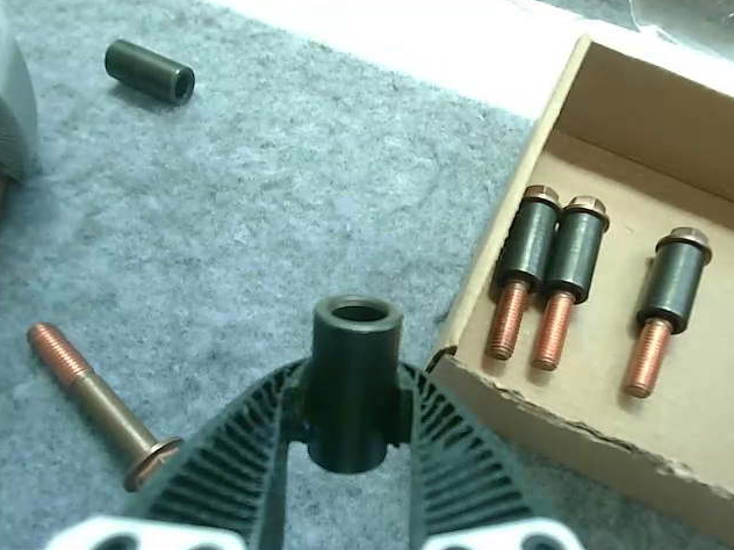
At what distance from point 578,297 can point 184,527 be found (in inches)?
6.54

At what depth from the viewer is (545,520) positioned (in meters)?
0.076

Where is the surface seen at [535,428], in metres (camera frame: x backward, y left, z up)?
(-0.157, -0.051, -0.047)

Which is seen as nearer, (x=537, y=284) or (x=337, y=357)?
(x=337, y=357)

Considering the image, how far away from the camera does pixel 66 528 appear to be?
162mm

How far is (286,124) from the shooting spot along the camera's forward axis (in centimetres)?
24.2

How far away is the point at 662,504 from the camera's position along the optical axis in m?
0.167

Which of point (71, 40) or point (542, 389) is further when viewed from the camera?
point (71, 40)

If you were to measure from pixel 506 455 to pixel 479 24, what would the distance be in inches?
10.31

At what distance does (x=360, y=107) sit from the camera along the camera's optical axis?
0.826 ft

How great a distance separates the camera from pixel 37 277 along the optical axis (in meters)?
0.198

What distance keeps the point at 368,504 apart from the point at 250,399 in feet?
0.289

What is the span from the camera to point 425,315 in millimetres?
206

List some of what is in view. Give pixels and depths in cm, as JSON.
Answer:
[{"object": "cardboard box", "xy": [598, 84], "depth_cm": 22.5}]

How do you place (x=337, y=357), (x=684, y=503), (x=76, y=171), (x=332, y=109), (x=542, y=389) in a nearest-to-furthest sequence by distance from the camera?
(x=337, y=357) → (x=684, y=503) → (x=542, y=389) → (x=76, y=171) → (x=332, y=109)

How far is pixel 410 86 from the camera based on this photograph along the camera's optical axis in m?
0.261

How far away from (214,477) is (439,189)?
0.173 meters

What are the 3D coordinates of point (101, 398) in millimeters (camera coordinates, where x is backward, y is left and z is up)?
(-174, 87, -40)
